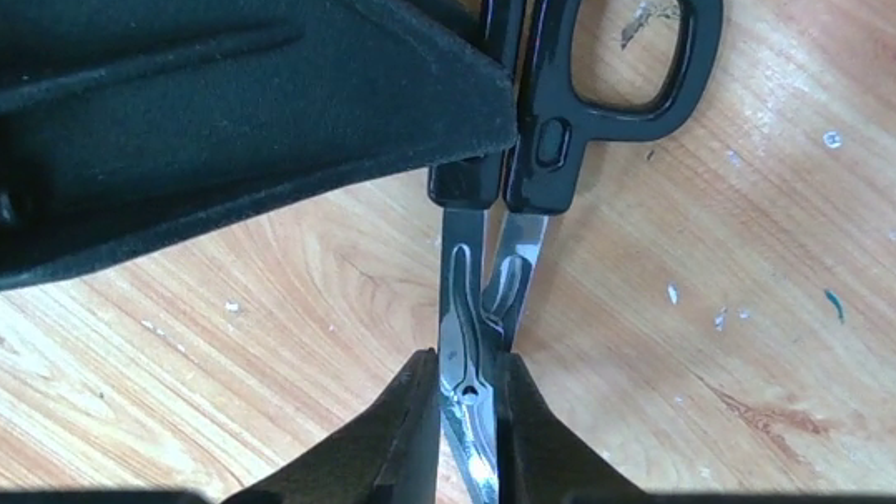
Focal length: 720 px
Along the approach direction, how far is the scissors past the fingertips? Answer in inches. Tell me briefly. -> Around 0.7 in forward.
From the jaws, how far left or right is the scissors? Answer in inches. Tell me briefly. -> Maybe 0.7 in right.
